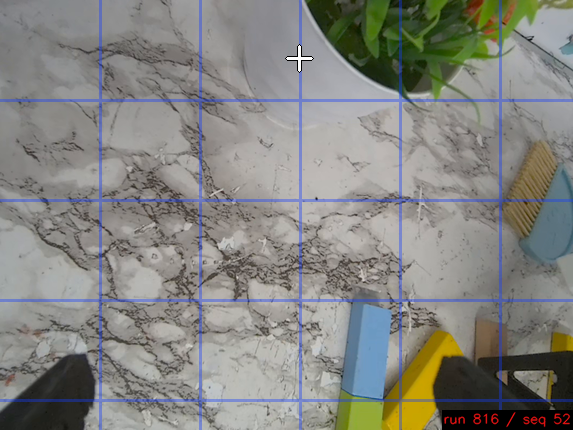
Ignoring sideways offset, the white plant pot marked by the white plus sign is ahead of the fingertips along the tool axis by 13.8 cm.
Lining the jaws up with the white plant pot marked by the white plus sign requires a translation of 2.1 cm right and 4.7 cm up.
